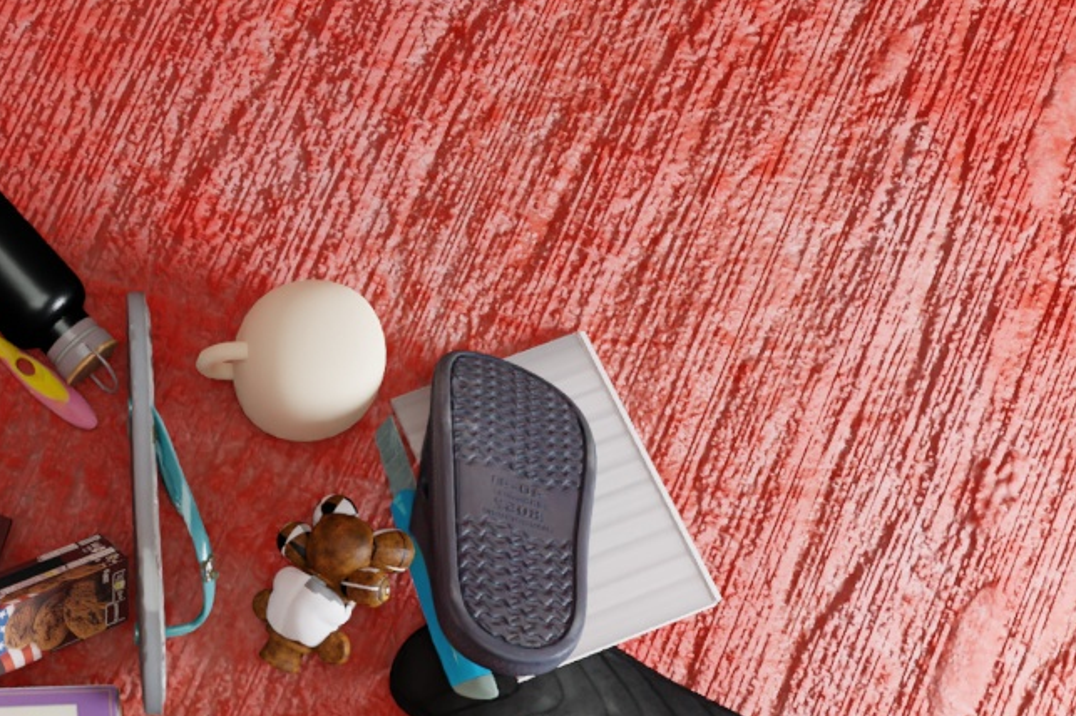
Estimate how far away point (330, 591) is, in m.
0.96
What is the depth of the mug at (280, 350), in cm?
97.6
